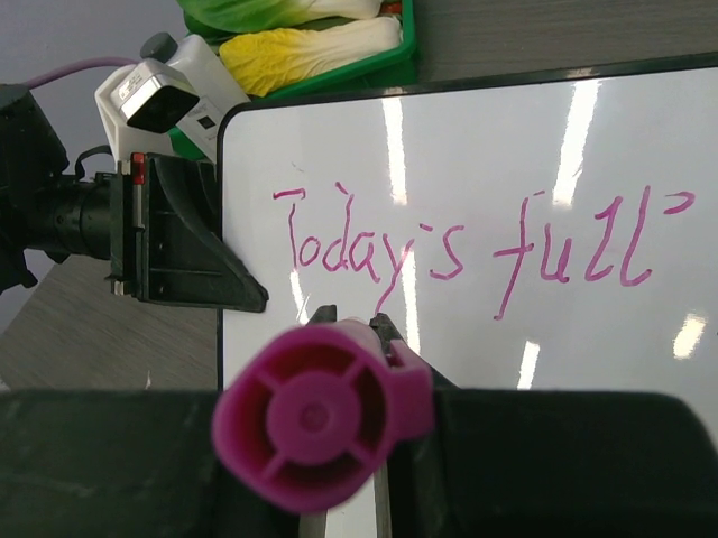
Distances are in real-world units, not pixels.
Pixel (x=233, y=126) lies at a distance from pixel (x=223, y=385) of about 18.6 centimeters.
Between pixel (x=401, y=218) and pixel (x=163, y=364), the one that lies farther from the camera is pixel (x=163, y=364).
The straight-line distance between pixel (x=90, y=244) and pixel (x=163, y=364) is 19.9 centimeters.
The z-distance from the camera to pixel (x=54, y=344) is 55.6 centimeters.
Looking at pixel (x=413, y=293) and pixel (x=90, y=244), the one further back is pixel (x=90, y=244).
